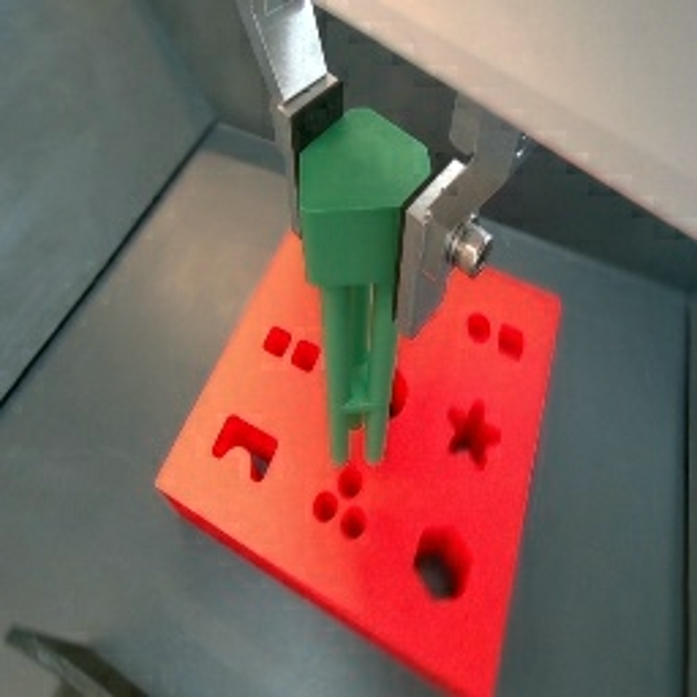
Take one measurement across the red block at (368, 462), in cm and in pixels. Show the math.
Real span ≈ 23.4 cm
Edges: (183, 431), (526, 490)
Apparent span = √((526 - 183)² + (490 - 431)²) = 348 px
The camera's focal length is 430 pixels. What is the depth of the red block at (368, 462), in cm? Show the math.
Depth = focal length × real span / apparent span = 430 × 23.4 / 348 = 28.9 cm
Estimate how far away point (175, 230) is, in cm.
45.1
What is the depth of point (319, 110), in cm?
13.8
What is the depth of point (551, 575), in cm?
29.9
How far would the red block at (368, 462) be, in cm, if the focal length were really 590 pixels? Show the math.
Depth = focal length × real span / apparent span = 590 × 23.4 / 348 = 39.7 cm
